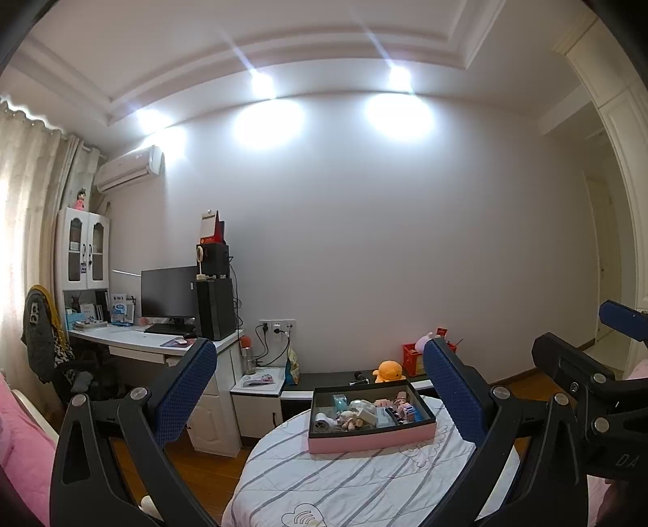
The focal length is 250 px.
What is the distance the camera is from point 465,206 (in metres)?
1.62

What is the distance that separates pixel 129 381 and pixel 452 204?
326.7 centimetres

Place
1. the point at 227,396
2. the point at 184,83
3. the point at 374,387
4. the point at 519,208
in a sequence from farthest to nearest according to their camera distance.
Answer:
the point at 519,208 > the point at 184,83 > the point at 227,396 > the point at 374,387

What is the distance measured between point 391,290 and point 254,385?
106.0cm

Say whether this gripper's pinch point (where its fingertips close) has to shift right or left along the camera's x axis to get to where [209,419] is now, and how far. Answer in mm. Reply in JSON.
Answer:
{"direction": "left", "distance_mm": 600}

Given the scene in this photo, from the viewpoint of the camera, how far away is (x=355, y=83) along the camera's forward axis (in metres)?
1.60

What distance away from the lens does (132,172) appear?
1.65 metres

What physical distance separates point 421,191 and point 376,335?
107.0 cm

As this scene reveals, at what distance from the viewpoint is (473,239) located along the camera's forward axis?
160.4cm

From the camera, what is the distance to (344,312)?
5.329 ft

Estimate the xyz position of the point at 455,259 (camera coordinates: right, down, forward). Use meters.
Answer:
(0.992, -0.052, 1.605)

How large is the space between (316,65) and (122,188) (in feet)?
6.78

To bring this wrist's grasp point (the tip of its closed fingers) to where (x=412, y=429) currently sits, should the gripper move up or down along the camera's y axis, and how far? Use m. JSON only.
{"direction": "down", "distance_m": 0.307}

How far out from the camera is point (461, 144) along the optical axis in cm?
163.4

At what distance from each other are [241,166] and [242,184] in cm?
14.8

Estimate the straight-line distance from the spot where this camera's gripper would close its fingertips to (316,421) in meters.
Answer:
0.47

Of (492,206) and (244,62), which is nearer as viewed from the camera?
(244,62)

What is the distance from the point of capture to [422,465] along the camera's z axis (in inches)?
13.05

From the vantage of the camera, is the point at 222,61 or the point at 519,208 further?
the point at 519,208

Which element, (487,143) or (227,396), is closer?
(227,396)

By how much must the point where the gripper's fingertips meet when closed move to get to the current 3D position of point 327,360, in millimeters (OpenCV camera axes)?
(64, 604, 1482)

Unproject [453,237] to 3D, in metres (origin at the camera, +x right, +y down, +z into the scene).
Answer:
(0.987, -0.213, 1.613)

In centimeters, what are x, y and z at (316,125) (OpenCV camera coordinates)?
(-1.2, -108.5, 169.7)

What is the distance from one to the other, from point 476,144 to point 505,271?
1093 mm

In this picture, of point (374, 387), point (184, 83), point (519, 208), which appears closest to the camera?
point (374, 387)

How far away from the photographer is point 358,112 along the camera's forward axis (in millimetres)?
1684

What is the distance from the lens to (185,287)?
1.51 meters
